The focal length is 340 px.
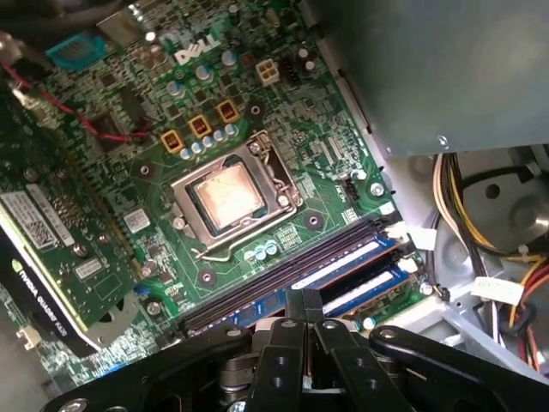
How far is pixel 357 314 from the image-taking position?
21.1cm

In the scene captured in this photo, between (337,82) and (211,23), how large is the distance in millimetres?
82

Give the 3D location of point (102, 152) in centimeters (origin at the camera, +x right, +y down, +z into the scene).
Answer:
(-10.1, -3.4, 19.8)

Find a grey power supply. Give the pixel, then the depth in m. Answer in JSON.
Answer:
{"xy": [446, 69], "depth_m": 0.116}

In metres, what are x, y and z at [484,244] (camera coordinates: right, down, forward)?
(0.132, 0.022, 0.212)

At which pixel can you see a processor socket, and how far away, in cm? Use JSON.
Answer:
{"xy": [227, 193], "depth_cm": 20.0}

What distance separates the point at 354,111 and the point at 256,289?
12.5 cm

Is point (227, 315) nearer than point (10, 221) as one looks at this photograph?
No

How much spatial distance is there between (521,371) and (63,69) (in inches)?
11.25

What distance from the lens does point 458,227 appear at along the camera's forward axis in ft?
0.700

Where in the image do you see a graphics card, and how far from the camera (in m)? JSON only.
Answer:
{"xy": [43, 233], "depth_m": 0.143}

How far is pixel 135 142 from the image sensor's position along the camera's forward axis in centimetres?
19.9

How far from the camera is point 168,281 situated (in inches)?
8.30

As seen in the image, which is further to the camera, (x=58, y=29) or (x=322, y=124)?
(x=322, y=124)

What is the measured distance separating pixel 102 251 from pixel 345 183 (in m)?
0.140

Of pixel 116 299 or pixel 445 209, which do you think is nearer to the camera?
pixel 116 299

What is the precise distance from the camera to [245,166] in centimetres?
19.9

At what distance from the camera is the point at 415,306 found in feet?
0.735

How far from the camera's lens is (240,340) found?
4.31 inches

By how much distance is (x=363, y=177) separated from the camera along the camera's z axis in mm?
195
